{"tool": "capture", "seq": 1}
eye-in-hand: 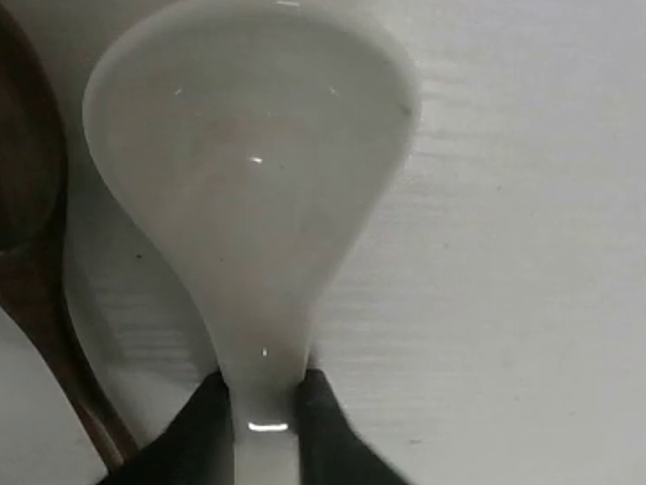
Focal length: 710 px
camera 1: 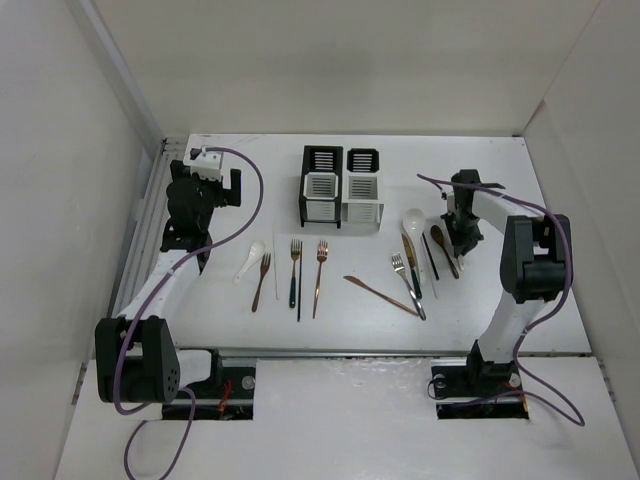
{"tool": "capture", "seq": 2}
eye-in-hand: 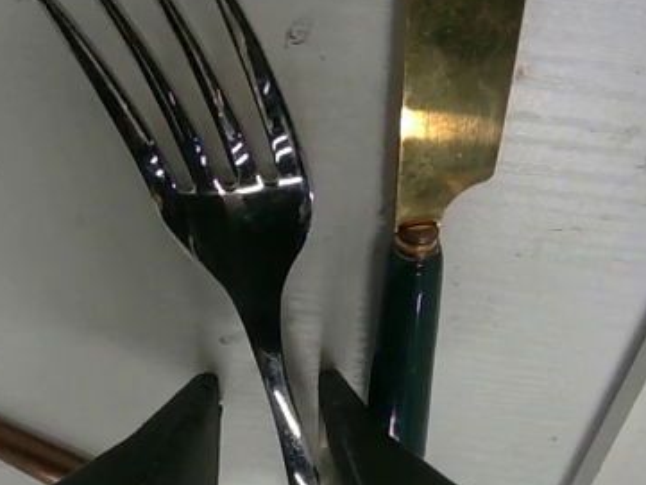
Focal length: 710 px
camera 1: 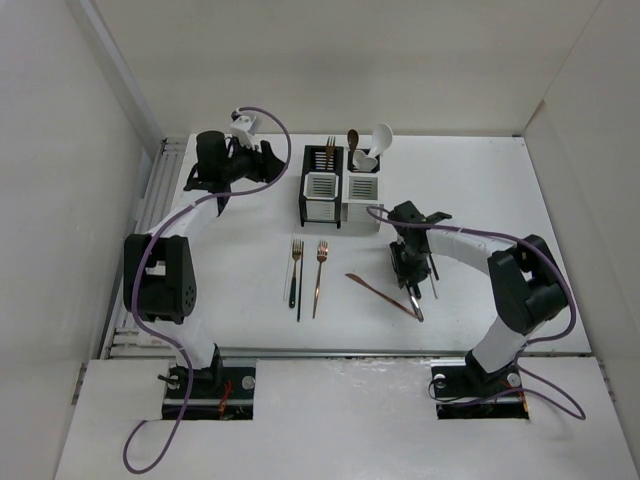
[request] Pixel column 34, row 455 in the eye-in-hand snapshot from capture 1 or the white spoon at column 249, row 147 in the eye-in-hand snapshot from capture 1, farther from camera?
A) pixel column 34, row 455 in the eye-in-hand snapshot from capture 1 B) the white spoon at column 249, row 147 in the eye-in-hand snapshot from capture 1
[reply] A) pixel column 34, row 455 in the eye-in-hand snapshot from capture 1
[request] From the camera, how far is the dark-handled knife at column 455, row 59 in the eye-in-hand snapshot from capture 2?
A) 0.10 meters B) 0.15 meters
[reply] A) 0.10 meters
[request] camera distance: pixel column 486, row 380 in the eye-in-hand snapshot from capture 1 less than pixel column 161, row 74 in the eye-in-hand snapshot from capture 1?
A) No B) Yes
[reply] A) No
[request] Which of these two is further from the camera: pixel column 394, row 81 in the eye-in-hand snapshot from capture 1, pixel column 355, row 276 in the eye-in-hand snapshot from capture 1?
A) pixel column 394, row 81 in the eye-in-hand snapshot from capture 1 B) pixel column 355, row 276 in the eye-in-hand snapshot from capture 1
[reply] B) pixel column 355, row 276 in the eye-in-hand snapshot from capture 1
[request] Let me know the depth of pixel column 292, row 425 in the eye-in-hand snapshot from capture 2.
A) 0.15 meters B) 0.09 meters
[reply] A) 0.15 meters
